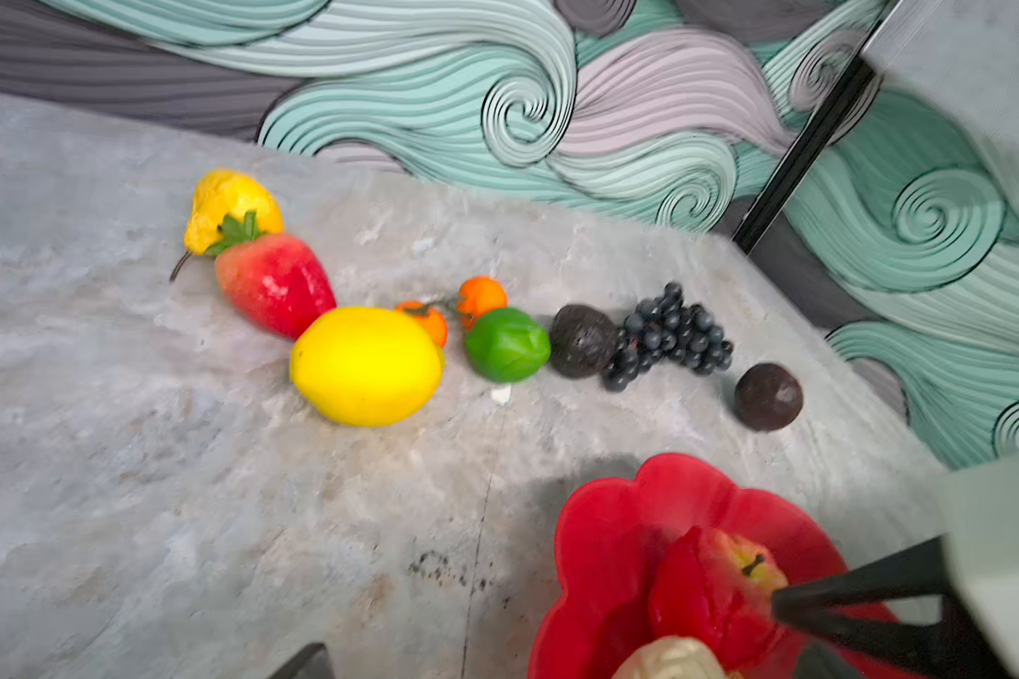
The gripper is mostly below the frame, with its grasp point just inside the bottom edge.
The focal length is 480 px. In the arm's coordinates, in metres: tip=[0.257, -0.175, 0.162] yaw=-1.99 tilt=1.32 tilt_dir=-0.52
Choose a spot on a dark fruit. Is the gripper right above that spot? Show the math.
Dark fruit: pixel (768, 398)
Going straight down, the gripper lands: below the picture
Gap right in the picture ≈ 0.255 m
Gap up in the picture ≈ 0.283 m
Picture right, in the arm's axes = (cos(yaw), sin(yaw)) = (cos(-1.99), sin(-1.99)) = (-0.407, -0.913)
Picture up, in the arm's axes = (-sin(yaw), cos(yaw)) = (0.913, -0.407)
Move = gap right × picture right + gap up × picture up = 0.255 × (-0.407, -0.913) + 0.283 × (0.913, -0.407) = (0.155, -0.348) m
Goal = tip + move = (0.257, -0.175) + (0.155, -0.348) = (0.412, -0.523) m
Length of the move = √(0.155² + (-0.348)²) = 0.381 m
Lined up (within 0.02 m)? 0.381 ≥ 0.02, so no
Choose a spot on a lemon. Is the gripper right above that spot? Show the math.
Lemon: pixel (367, 363)
Going straight down, the gripper lands: below the picture
Gap right in the picture ≈ -0.073 m
Gap up in the picture ≈ 0.172 m
Picture right, in the arm's axes = (cos(yaw), sin(yaw)) = (cos(-1.99), sin(-1.99)) = (-0.407, -0.913)
Picture up, in the arm's axes = (-sin(yaw), cos(yaw)) = (0.913, -0.407)
Move = gap right × picture right + gap up × picture up = -0.073 × (-0.407, -0.913) + 0.172 × (0.913, -0.407) = (0.187, -0.003) m
Goal = tip + move = (0.257, -0.175) + (0.187, -0.003) = (0.444, -0.178) m
Length of the move = √(0.187² + (-0.003)²) = 0.187 m
Lined up (within 0.02 m)? 0.187 ≥ 0.02, so no
